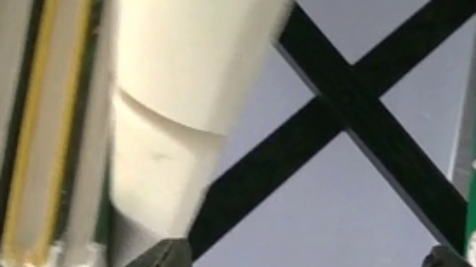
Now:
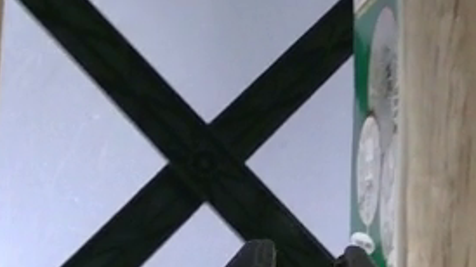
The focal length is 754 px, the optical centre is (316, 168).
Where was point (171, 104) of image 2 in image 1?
[322, 46]
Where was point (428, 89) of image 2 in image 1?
out of view
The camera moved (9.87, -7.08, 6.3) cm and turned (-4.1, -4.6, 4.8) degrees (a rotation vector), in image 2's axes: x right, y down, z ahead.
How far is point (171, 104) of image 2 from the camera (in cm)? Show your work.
In image 1: (322, 46)
Lens distortion: small
Without the rotation = (322, 46) rotated by (4.1, 4.6, -4.8) degrees = (370, -13)
Disparity in x = 370 − 171 = 199 px
Pixels from centre = 370 − 316 = 54 px
Depth = (focal length × move right − pixels from centre × move ahead) ÷ disparity = (754 × 9.87 − 54 × 6.3) ÷ 199 = (7441.98 − 340.2) ÷ 199 = 7101.78 ÷ 199 = 35.7 cm
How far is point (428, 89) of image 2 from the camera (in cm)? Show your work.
In image 1: out of view, so can't triangulate
Depth by eye ≈ 21.5 cm
